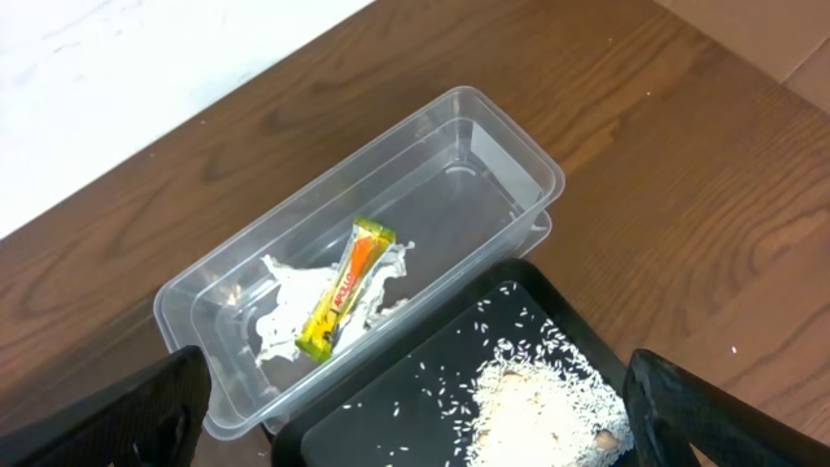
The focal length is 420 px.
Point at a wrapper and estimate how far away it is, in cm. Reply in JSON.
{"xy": [345, 291], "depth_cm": 38.7}
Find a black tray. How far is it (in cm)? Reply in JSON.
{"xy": [388, 415], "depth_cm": 36.8}
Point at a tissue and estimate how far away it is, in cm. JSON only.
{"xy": [280, 330], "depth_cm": 39.6}
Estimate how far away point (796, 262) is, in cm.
38.2
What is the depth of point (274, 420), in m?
0.370
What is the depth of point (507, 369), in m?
0.371
